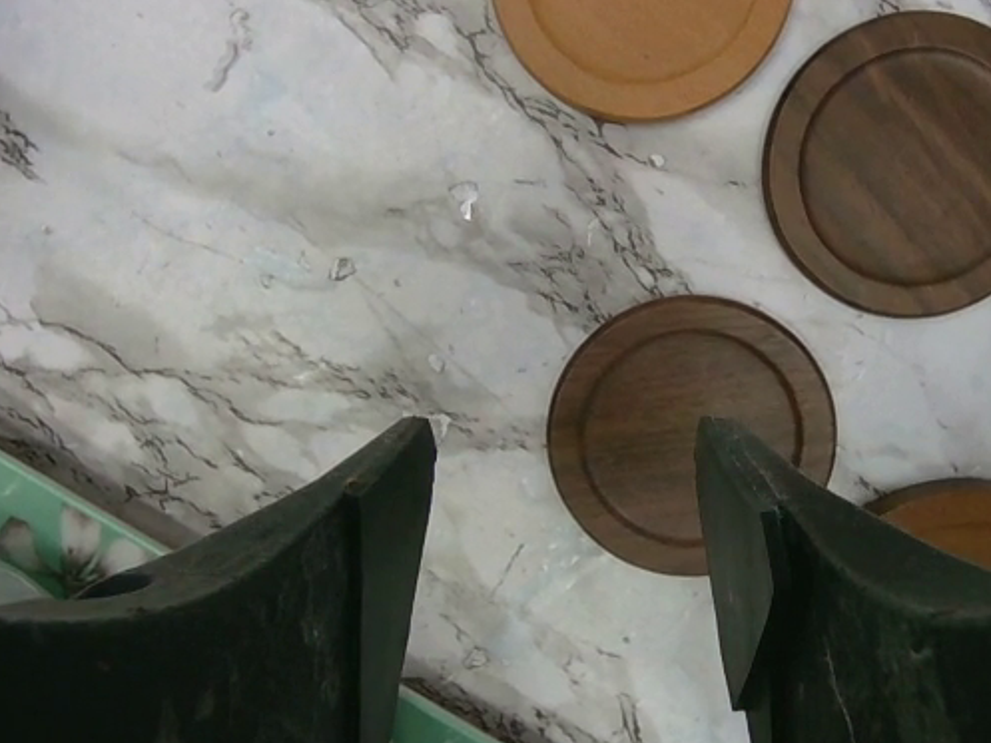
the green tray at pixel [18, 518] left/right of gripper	left
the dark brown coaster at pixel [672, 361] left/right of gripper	right
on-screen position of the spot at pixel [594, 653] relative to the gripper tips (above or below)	below
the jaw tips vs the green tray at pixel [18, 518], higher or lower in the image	higher
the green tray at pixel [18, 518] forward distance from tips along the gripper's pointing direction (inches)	1.6
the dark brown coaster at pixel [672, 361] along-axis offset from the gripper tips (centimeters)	6.6
